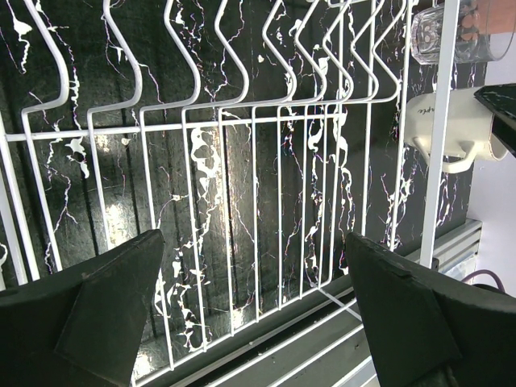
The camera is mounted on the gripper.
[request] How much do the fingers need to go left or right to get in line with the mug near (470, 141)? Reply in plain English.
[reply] The side offset from the fingertips to the mug near (470, 141) works out to 0.232 meters to the right.
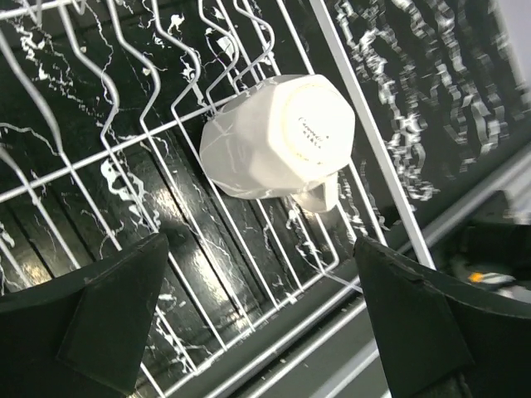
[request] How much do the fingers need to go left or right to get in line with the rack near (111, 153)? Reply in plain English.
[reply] The side offset from the fingertips to the rack near (111, 153) works out to 0.119 meters to the left.
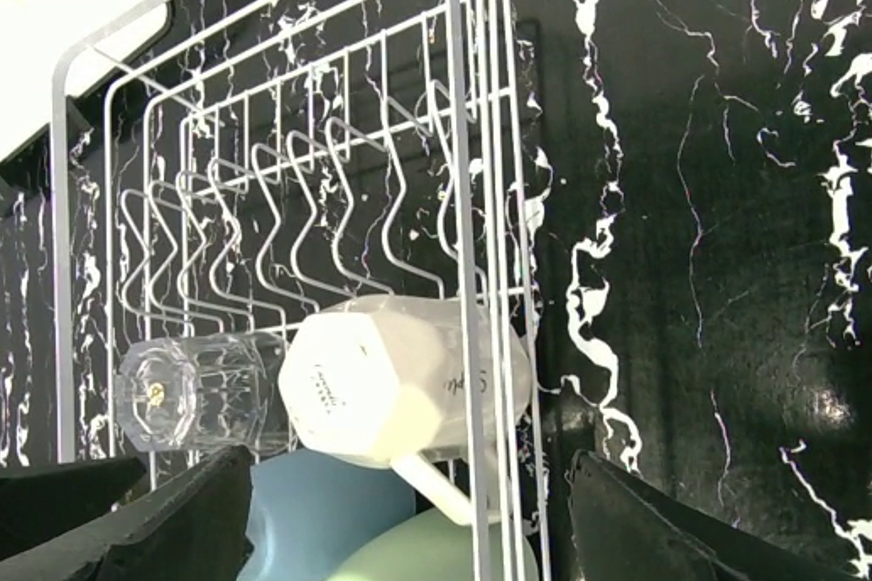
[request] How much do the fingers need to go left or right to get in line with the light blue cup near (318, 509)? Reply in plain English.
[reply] The side offset from the fingertips to the light blue cup near (318, 509) works out to 0.045 meters to the left.
